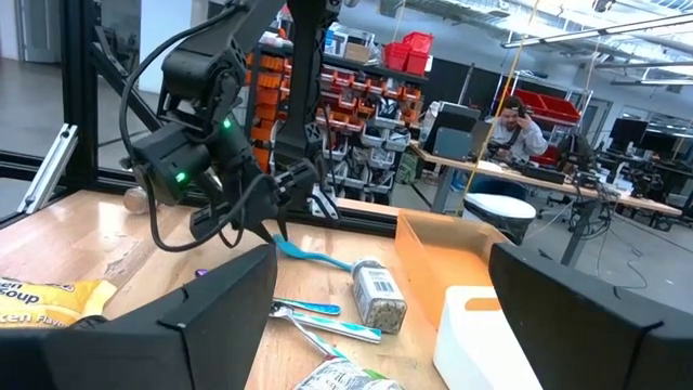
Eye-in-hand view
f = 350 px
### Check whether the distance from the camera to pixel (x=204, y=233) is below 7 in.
No.

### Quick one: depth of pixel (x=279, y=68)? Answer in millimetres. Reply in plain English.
Pixel (x=279, y=68) sits 2339 mm from the camera.

